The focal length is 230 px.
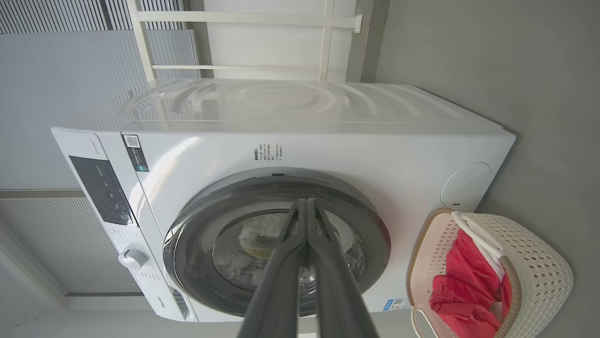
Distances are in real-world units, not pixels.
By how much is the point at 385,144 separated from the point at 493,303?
30.7 cm

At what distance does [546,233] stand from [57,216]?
2048 mm

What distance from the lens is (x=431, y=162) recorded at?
1.269 feet

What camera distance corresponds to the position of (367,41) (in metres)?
0.854

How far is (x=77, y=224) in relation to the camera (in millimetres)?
1323

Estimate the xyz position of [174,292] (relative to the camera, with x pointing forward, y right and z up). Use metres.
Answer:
(0.573, -0.321, -0.317)

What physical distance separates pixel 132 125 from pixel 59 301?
2.207 metres

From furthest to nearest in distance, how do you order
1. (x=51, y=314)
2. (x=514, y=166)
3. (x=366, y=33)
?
(x=51, y=314) → (x=366, y=33) → (x=514, y=166)

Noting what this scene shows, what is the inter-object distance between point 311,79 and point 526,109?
789mm

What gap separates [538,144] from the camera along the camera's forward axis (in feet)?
1.166

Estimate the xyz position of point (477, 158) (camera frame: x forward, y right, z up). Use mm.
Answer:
(388, 303, 17)

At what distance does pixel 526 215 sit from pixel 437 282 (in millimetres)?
196

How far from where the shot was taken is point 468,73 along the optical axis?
0.493 meters

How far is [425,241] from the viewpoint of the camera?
19.18 inches

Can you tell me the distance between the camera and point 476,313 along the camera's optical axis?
35.9cm

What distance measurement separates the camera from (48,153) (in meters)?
1.081

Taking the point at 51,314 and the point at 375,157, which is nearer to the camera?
the point at 375,157

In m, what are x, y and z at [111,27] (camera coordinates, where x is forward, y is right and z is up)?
(0.821, -0.709, 0.525)

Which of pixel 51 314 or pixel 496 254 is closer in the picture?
pixel 496 254

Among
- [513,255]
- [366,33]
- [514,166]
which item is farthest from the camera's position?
[366,33]

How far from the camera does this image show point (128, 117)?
0.398 meters

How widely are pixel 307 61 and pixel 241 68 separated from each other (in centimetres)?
28.3

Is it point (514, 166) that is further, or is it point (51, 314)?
point (51, 314)
